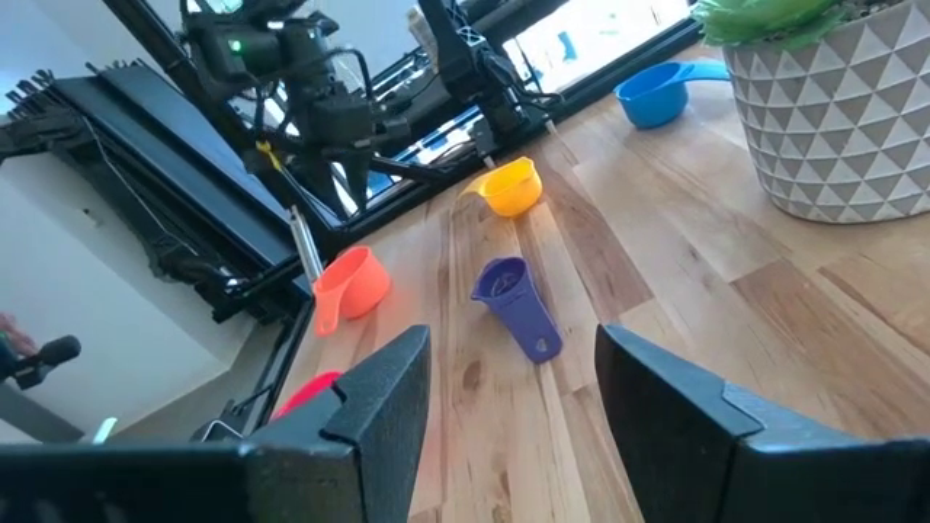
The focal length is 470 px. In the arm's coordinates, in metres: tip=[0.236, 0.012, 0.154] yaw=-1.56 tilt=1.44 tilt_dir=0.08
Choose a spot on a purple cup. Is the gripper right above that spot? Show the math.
Purple cup: pixel (504, 289)
Spot straight below the gripper: below the image
Offset right in the image ≈ -0.068 m
Offset up in the image ≈ 0.283 m
Image right, in the arm's axes = (cos(yaw), sin(yaw)) = (cos(-1.56), sin(-1.56)) = (0.011, -1.000)
Image up, in the arm's axes = (-sin(yaw), cos(yaw)) = (1.000, 0.011)
Move = offset right * image right + offset up * image up = -0.068 * (0.011, -1.000) + 0.283 * (1.000, 0.011) = (0.282, 0.071) m
New position = tip + move = (0.236, 0.012) + (0.282, 0.071) = (0.518, 0.083) m
Distance to move = sqrt(0.282^2 + 0.071^2) = 0.291 m
Lined up (within 0.02 m)? 0.291 >= 0.02, so no
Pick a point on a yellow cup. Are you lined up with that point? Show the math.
Yellow cup: pixel (509, 188)
Spot straight below the gripper: below the image
Offset right in the image ≈ -0.033 m
Offset up in the image ≈ 0.421 m
Image right, in the arm's axes = (cos(yaw), sin(yaw)) = (cos(-1.56), sin(-1.56)) = (0.011, -1.000)
Image up, in the arm's axes = (-sin(yaw), cos(yaw)) = (1.000, 0.011)
Move = offset right * image right + offset up * image up = -0.033 * (0.011, -1.000) + 0.421 * (1.000, 0.011) = (0.421, 0.038) m
New position = tip + move = (0.236, 0.012) + (0.421, 0.038) = (0.657, 0.050) m
Distance to move = sqrt(0.421^2 + 0.038^2) = 0.423 m
Lined up (within 0.02 m)? 0.423 >= 0.02, so no
